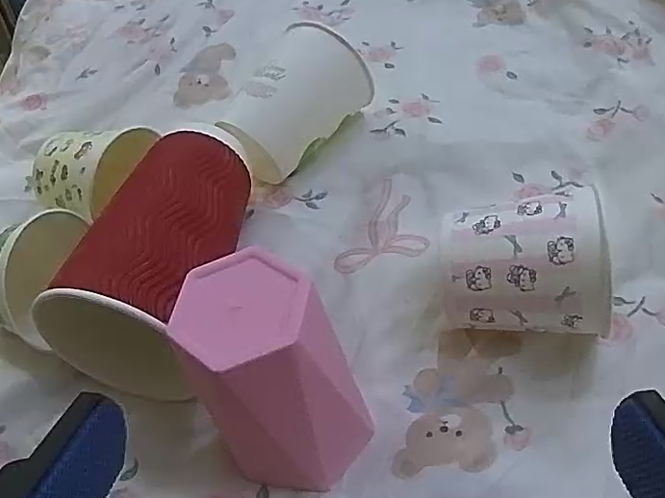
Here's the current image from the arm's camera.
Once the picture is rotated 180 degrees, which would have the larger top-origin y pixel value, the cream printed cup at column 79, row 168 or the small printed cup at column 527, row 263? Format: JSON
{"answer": "the cream printed cup"}

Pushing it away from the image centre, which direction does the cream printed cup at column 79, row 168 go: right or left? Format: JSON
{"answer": "left"}

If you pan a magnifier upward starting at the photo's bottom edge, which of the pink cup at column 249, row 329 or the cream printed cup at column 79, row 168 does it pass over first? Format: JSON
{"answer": "the pink cup"}

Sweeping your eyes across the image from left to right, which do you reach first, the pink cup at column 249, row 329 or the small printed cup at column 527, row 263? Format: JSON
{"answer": "the pink cup"}

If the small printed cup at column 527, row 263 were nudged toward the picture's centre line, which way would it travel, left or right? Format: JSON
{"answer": "left"}

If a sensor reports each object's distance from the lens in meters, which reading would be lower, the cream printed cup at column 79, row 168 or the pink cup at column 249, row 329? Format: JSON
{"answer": "the pink cup"}

